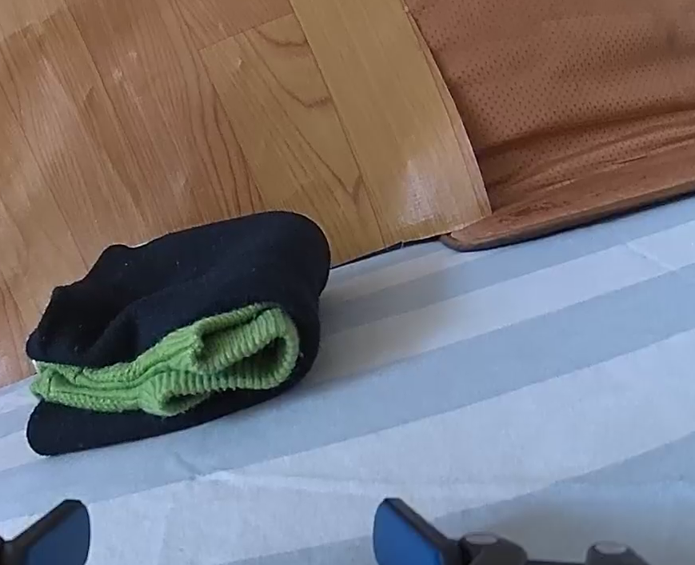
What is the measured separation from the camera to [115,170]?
48.3cm

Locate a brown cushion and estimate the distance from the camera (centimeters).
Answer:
(585,62), 46.9 centimeters

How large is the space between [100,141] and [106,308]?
22.2 centimetres

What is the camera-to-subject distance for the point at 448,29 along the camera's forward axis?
1.502 ft

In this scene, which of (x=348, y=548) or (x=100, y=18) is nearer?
(x=348, y=548)

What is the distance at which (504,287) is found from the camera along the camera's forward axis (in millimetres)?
328

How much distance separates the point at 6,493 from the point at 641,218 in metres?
0.421

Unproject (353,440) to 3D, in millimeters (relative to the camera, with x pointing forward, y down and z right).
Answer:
(228, 61, 3)

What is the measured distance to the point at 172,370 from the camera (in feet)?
0.880

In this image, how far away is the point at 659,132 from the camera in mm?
483

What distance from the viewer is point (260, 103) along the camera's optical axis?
476 millimetres

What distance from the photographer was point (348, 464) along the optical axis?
21.3cm

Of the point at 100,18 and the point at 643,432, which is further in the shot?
the point at 100,18

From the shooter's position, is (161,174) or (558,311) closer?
(558,311)

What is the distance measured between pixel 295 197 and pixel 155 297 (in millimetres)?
218

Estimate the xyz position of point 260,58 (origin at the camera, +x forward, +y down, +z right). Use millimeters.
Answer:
(466, -186, -65)

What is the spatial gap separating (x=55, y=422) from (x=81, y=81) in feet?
1.020

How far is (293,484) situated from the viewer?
0.693ft
